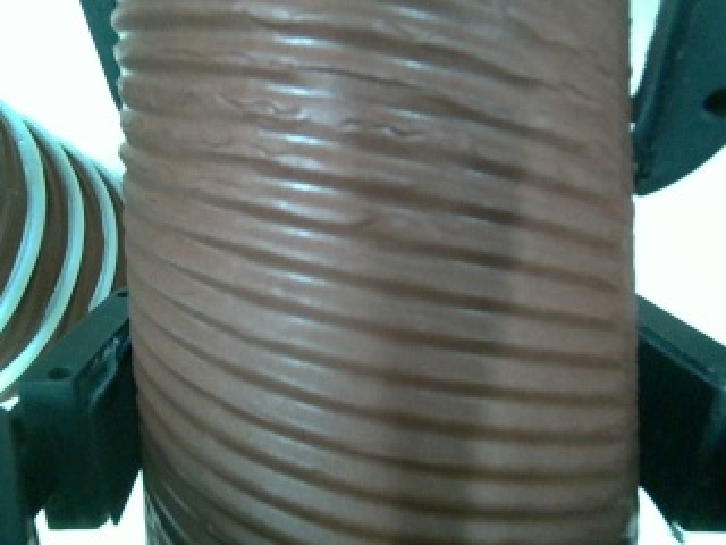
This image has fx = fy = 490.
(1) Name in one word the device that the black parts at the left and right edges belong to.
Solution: Gripper
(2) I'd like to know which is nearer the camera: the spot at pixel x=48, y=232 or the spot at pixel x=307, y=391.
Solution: spot at pixel x=307, y=391
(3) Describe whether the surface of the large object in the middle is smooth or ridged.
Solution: Its surface is ridged, with many slanting grooves.
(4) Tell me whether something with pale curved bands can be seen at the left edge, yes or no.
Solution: Yes, it can.
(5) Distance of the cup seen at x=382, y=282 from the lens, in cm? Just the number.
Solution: 4.8
